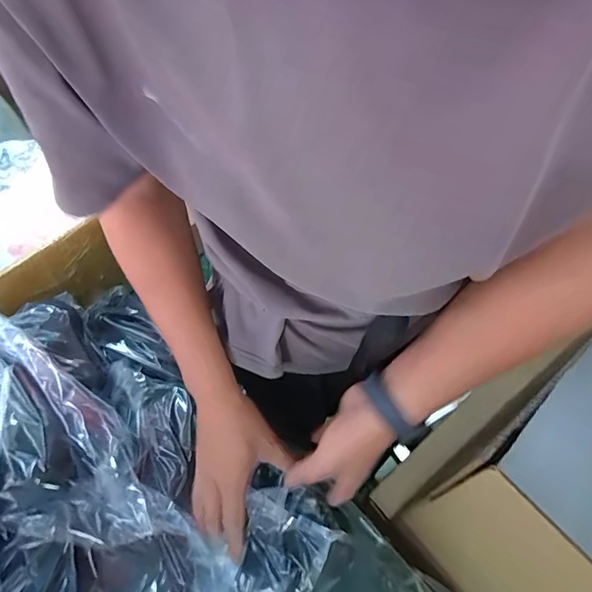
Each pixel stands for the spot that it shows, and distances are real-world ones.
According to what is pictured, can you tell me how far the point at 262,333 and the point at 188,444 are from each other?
21.1 centimetres

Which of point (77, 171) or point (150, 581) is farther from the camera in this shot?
point (150, 581)

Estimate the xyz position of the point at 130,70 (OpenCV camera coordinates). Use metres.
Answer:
(-0.087, -0.118, 0.192)

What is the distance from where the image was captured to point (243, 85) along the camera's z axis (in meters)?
0.197

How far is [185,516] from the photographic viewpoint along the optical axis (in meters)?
0.500

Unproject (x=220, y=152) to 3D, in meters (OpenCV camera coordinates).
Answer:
(-0.047, -0.088, 0.238)

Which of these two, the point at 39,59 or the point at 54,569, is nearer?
the point at 39,59

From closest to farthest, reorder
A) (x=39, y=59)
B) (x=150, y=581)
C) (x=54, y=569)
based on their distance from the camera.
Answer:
1. (x=39, y=59)
2. (x=54, y=569)
3. (x=150, y=581)

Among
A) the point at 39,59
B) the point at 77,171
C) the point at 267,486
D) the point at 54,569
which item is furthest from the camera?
the point at 267,486

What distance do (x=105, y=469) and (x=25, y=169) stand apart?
0.684 m

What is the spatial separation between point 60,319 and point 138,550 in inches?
11.76

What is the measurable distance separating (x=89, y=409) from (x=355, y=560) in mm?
386

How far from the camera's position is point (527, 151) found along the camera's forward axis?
0.232m

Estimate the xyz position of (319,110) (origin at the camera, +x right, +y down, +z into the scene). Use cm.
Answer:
(1.1, -9.8, 21.1)

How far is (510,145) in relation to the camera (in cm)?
22.8

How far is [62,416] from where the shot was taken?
472 mm

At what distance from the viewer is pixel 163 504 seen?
0.509 meters

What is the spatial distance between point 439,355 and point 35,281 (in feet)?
1.784

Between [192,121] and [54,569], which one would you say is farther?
[54,569]

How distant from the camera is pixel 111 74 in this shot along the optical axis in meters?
0.193

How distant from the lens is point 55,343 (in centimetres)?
53.1

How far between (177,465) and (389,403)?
28.8cm

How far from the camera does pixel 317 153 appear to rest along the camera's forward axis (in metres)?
0.237
